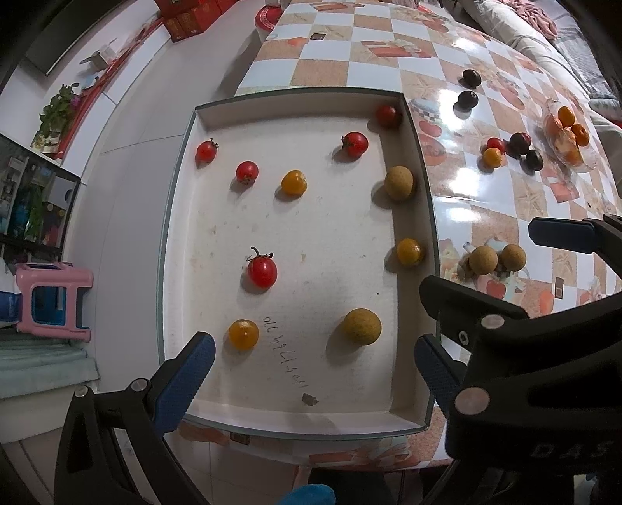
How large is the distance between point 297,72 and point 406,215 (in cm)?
21.9

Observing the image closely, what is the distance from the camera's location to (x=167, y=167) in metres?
0.86

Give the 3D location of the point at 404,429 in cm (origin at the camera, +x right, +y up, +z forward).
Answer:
(6.7, -12.0, 13.7)

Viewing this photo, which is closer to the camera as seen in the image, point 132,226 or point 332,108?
point 332,108

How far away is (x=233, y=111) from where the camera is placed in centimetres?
19.3

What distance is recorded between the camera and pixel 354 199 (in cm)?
19.1

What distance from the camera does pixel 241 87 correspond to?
223 millimetres

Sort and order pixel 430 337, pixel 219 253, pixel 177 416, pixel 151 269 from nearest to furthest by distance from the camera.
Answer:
pixel 177 416 → pixel 430 337 → pixel 219 253 → pixel 151 269

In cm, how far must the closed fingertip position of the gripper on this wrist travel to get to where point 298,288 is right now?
5.7

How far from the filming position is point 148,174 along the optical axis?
868mm

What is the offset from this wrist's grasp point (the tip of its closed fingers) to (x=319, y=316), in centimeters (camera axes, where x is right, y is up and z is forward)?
(0.4, -0.4, 4.9)

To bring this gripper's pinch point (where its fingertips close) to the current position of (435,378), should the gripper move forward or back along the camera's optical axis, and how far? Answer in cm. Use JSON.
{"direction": "back", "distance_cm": 5.0}

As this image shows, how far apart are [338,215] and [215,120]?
0.16 m

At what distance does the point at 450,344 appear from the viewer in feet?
0.57

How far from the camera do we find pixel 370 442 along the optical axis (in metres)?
0.16

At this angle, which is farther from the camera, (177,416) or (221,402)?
(221,402)

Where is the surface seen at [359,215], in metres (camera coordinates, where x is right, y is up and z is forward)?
(0.037, 0.040, 0.189)

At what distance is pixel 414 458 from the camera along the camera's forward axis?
0.506ft

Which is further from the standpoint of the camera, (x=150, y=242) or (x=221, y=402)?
(x=150, y=242)

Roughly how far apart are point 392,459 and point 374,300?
154 mm

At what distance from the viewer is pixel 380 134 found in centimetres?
20.0

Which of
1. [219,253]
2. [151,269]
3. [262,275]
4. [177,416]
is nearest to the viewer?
[177,416]

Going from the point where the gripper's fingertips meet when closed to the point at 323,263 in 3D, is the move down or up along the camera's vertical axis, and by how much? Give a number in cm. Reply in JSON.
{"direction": "up", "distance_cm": 3.7}

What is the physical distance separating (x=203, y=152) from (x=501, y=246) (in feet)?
0.99

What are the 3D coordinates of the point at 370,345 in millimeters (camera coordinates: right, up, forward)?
(43, -61, 174)

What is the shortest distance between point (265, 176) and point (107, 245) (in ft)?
3.75
